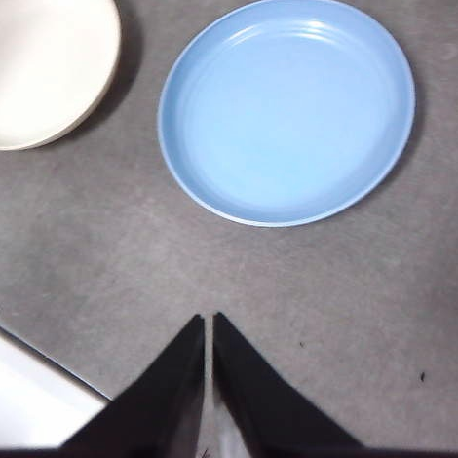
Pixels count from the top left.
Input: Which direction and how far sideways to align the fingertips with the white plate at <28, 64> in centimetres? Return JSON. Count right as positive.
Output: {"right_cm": -18.2}
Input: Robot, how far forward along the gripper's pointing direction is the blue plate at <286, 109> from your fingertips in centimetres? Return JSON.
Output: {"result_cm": 27.6}
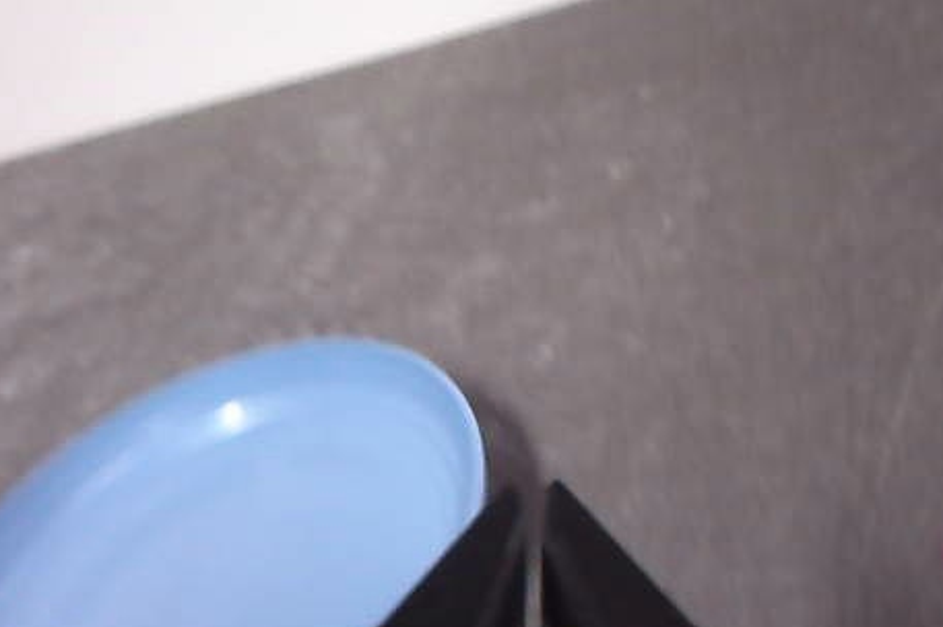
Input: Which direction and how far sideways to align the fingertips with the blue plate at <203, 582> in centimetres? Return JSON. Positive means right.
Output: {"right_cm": -11.1}
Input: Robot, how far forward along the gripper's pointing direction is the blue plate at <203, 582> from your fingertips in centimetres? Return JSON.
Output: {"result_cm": 15.6}
